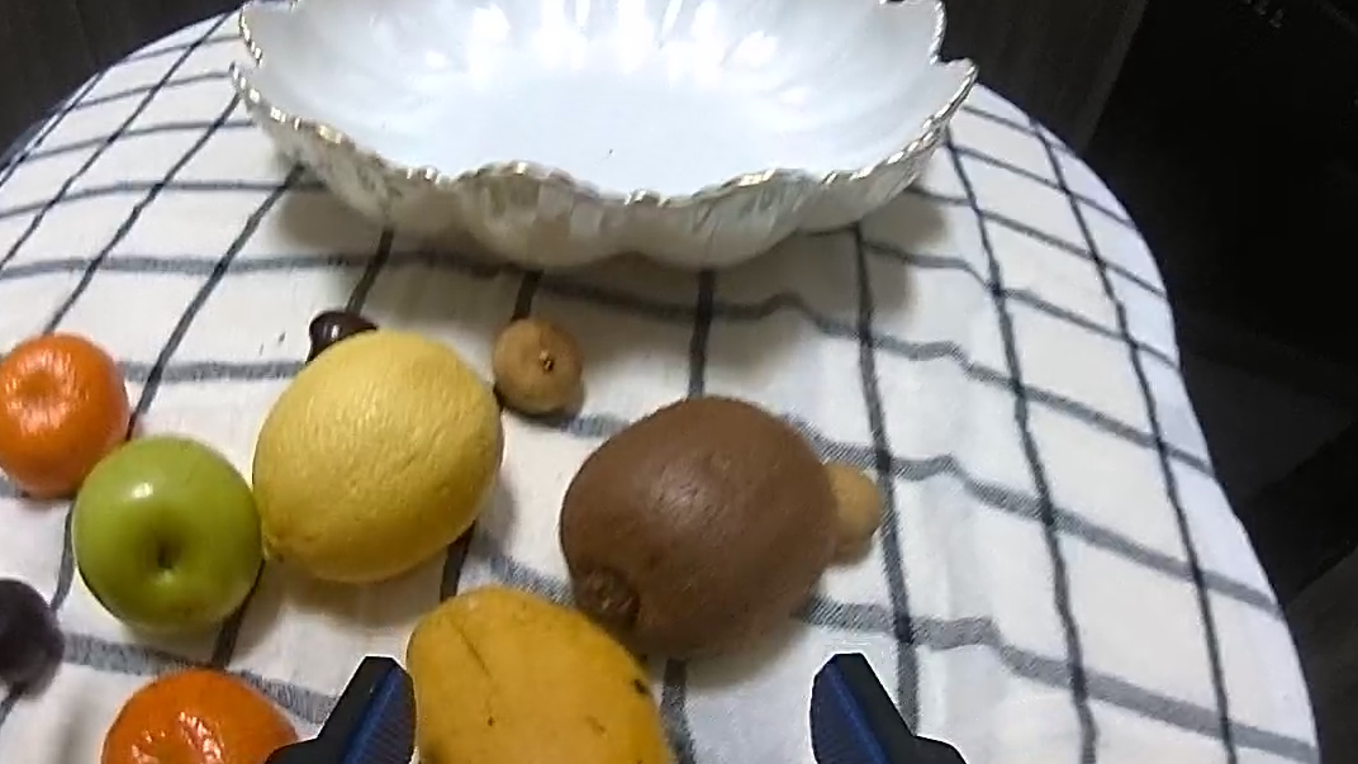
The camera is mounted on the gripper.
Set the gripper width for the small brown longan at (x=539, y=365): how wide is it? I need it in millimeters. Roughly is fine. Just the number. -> 25
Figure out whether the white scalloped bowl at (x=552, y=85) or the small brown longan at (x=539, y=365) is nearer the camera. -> small brown longan
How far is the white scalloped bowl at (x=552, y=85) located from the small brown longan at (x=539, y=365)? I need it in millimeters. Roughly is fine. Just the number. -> 190
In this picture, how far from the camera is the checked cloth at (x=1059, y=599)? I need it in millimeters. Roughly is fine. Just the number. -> 195
